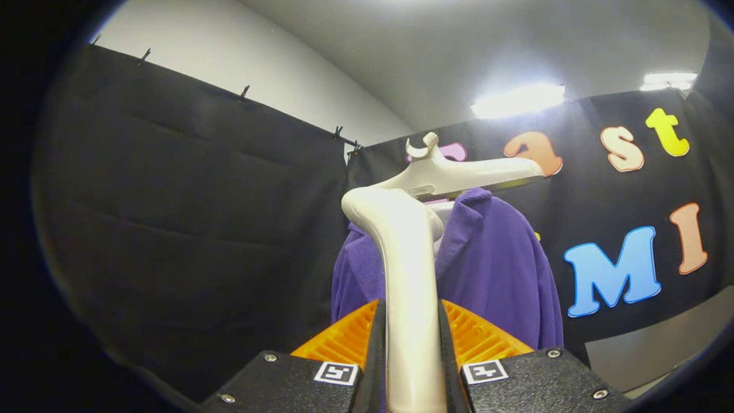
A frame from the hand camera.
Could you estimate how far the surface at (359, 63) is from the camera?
7 ft.
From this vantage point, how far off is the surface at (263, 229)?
3 ft.
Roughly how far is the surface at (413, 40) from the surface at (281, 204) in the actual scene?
7 ft.
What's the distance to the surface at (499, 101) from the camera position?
8 ft.
